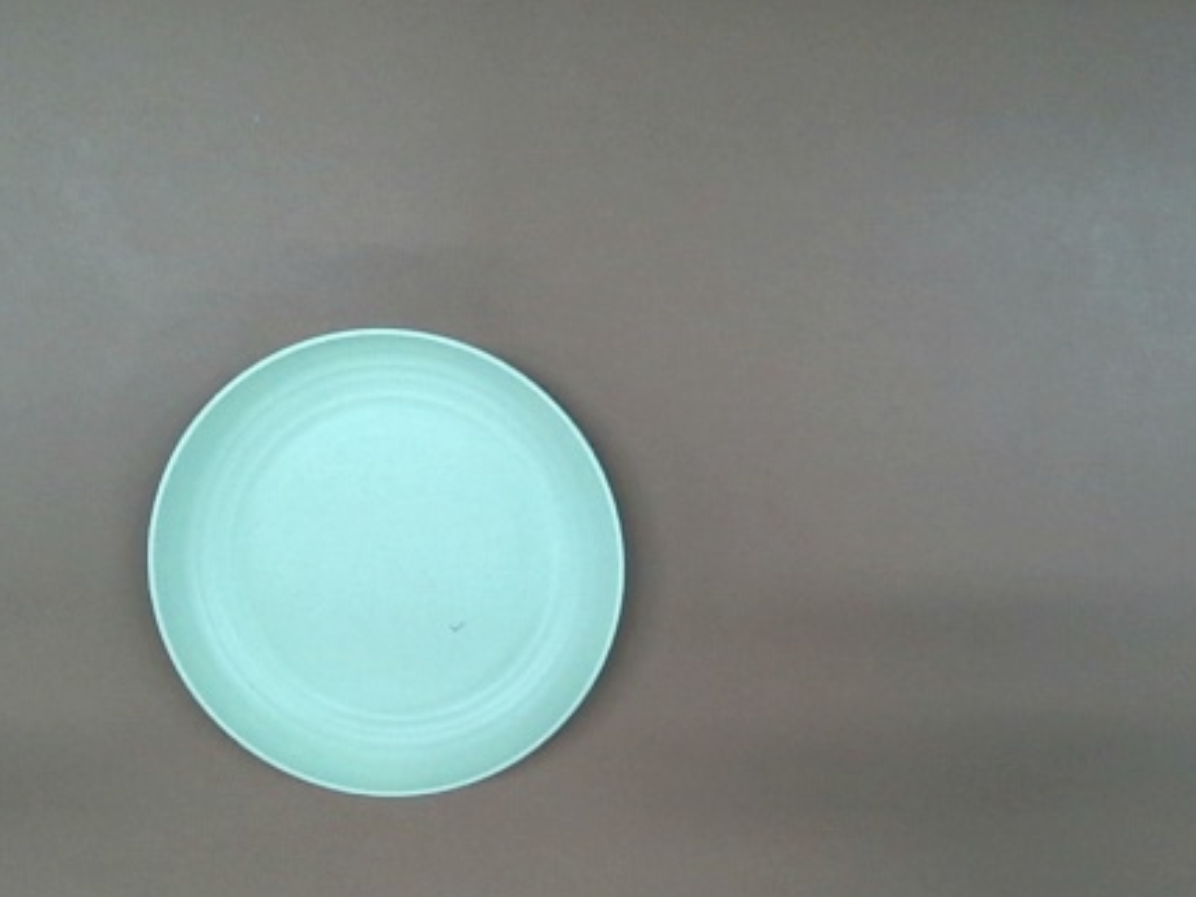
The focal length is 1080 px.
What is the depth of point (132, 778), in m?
0.56
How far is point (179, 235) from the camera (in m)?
0.51
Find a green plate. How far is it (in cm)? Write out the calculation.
Position in the image: (388, 558)
Opposite edges: (149, 562), (625, 562)
Size in pixels = 625 − 149 = 476 px
Actual size ≈ 22.8 cm
Depth = focal length × actual size ÷ size in pixels = 1080 × 22.8 ÷ 476 = 51.7 cm
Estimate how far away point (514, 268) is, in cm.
51.4
